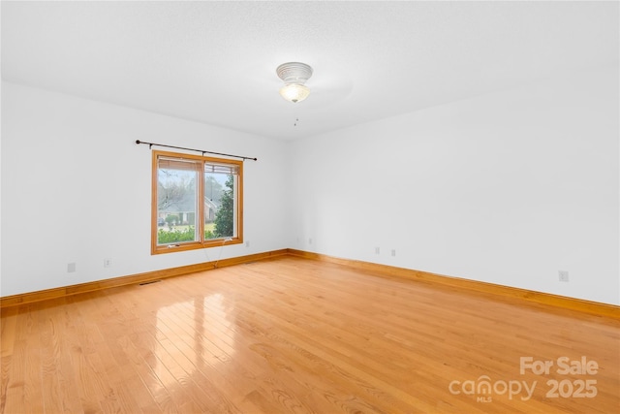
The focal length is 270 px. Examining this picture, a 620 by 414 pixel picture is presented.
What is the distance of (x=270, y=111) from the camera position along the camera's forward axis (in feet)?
14.0

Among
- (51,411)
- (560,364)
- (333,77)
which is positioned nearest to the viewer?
(51,411)

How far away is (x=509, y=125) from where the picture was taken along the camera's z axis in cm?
344

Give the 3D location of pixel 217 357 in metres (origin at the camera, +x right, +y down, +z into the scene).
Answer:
(-0.72, 1.16, 2.07)

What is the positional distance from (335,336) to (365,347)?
0.29 meters

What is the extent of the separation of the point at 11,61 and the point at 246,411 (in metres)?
3.93

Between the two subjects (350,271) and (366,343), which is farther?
(350,271)

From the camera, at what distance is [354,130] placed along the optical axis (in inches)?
202

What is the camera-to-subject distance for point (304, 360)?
2.04 metres

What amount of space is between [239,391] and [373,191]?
149 inches

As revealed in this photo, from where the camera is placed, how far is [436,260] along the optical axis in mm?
4039

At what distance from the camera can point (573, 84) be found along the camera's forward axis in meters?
3.04

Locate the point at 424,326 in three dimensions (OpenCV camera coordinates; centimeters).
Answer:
(112, 116, 260)

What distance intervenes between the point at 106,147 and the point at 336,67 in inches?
135

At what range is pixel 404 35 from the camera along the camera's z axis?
232cm

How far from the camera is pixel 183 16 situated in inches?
82.0

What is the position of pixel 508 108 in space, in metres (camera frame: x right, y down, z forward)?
(2.55, -1.27, 3.44)

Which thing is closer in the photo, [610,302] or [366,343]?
[366,343]

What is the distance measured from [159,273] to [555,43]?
5.65 m

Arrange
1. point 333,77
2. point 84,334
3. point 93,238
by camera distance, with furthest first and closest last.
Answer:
point 93,238 → point 333,77 → point 84,334

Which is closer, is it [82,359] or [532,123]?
[82,359]

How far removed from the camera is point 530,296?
325cm

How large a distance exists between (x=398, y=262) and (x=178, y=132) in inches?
169
